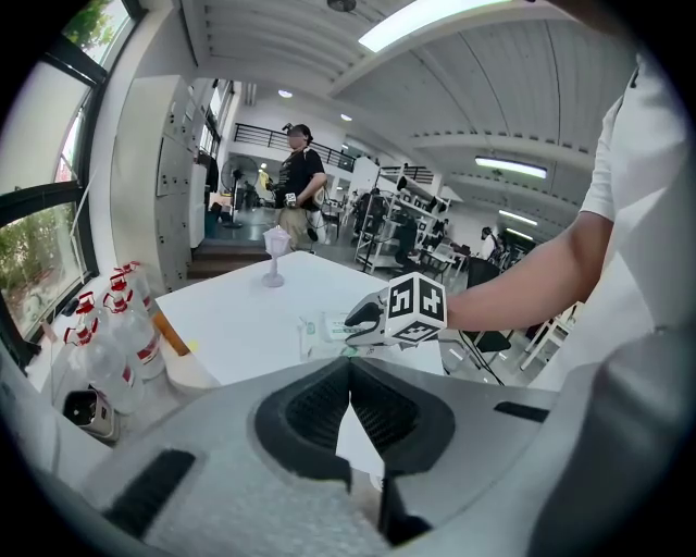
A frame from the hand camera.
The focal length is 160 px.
The z-distance from the camera to the pack near (x=321, y=325) is 0.3 m.
distance from the surface at (x=409, y=376) to the surface at (x=451, y=304) is roughly 0.2 m
Comparing how far the surface at (x=451, y=304) and the surface at (x=435, y=312) are from the camera, the nearer is the surface at (x=435, y=312).
The surface at (x=211, y=176) sits 2.4 m from the camera.
In the depth comparison of the surface at (x=443, y=257) and the surface at (x=210, y=235), the closer one is the surface at (x=210, y=235).
Of the surface at (x=409, y=376) and the surface at (x=275, y=159), the shallower in depth is the surface at (x=409, y=376).
The straight-line distance between the surface at (x=210, y=235) and the pack near (x=321, y=325) is 2.9 m.
